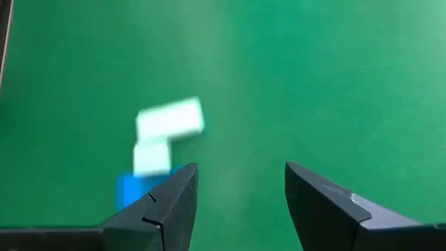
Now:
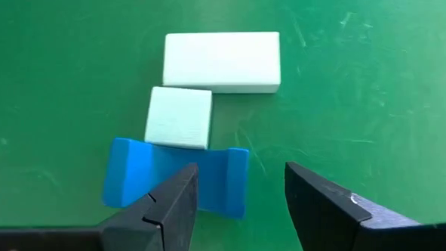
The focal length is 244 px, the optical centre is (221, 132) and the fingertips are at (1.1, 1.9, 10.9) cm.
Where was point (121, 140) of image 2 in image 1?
[120, 175]
